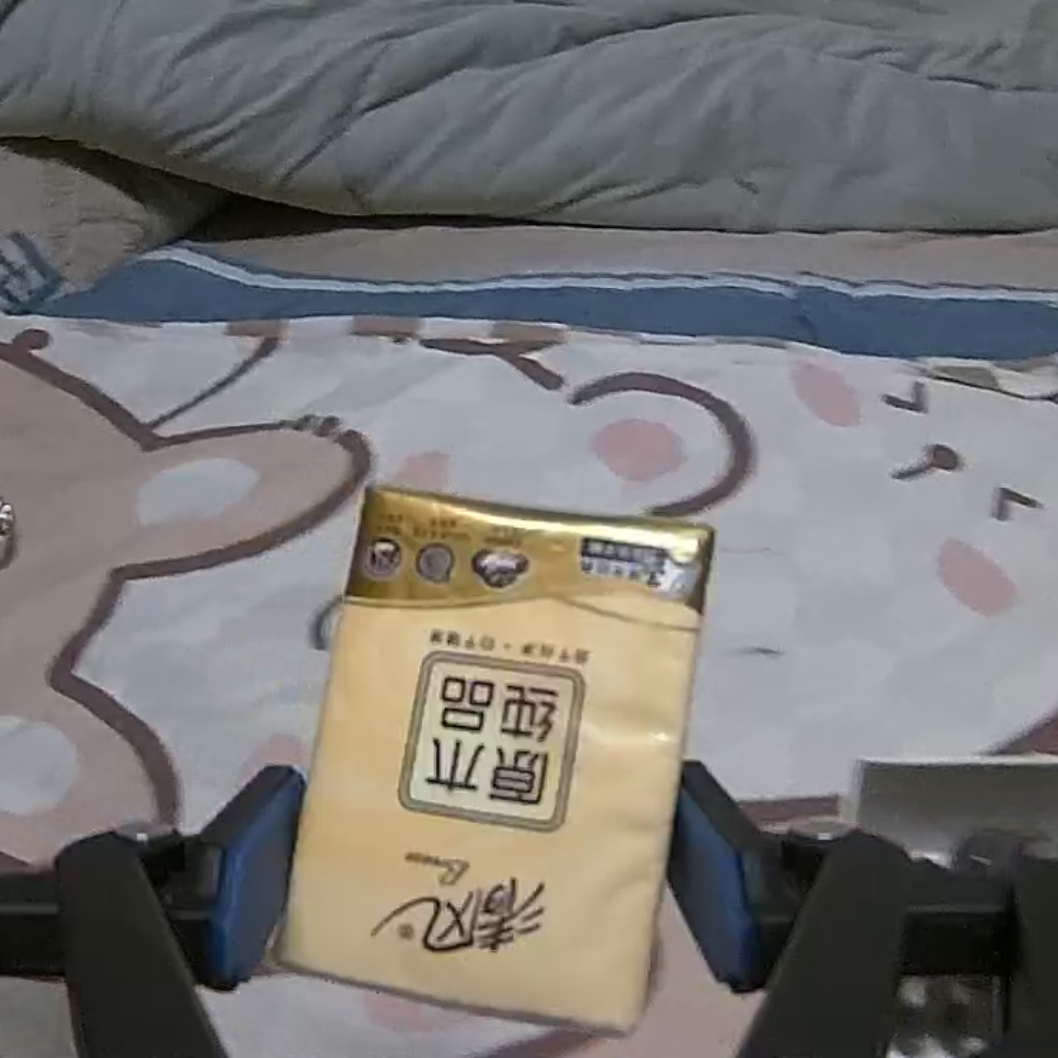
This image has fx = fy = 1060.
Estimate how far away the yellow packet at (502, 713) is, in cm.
13.0
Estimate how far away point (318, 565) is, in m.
0.469
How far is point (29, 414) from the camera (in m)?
0.575
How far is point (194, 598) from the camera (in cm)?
46.5
